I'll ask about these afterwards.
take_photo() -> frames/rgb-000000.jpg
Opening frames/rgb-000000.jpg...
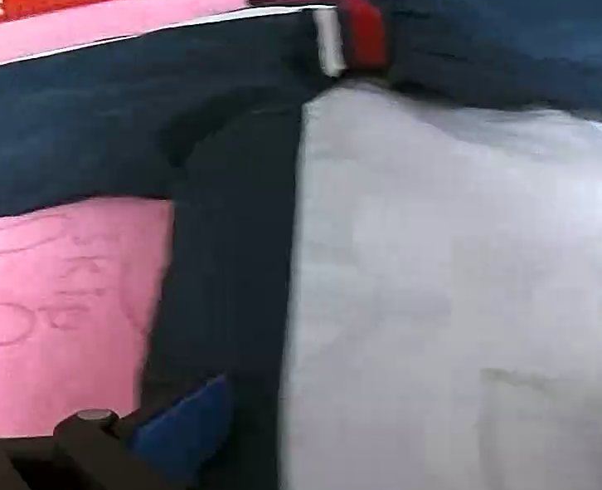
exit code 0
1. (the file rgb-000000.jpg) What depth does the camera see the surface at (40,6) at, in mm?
526
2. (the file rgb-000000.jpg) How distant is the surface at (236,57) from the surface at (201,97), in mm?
57
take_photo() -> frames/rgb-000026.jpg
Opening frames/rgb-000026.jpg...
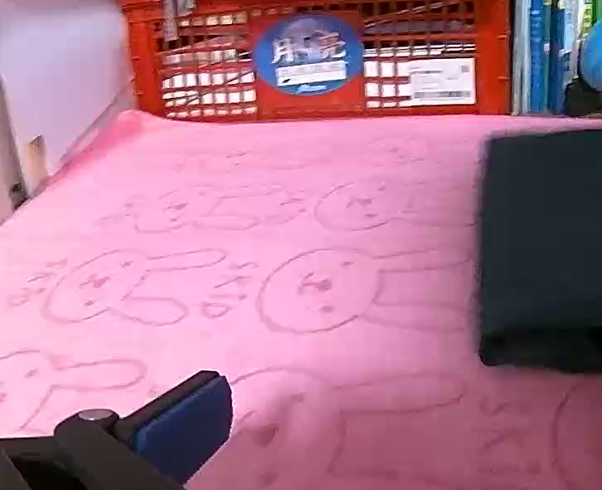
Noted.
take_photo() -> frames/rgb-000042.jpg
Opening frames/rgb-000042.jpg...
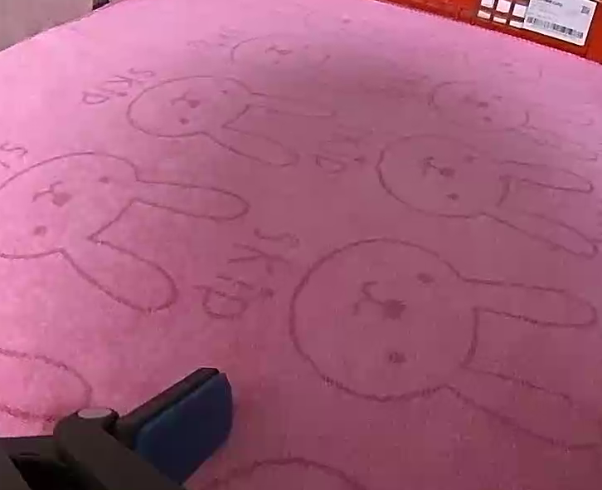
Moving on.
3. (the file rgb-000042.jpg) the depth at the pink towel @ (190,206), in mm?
226
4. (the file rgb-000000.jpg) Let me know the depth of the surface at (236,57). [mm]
317
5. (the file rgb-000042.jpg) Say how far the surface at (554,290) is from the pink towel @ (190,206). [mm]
136
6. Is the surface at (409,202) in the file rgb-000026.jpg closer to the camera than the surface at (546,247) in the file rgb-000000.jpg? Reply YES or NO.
NO
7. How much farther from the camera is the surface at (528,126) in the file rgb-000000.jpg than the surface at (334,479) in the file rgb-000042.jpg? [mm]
99
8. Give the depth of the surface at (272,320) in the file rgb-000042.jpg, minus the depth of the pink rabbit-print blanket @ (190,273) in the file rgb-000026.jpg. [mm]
-137
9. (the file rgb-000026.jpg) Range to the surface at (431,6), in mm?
493
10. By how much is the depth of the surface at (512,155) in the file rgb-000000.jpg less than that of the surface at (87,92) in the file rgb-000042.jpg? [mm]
68
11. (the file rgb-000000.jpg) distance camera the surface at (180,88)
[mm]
294
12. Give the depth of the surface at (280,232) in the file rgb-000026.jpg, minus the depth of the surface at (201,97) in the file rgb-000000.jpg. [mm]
81
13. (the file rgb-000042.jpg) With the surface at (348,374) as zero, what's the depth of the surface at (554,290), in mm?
38
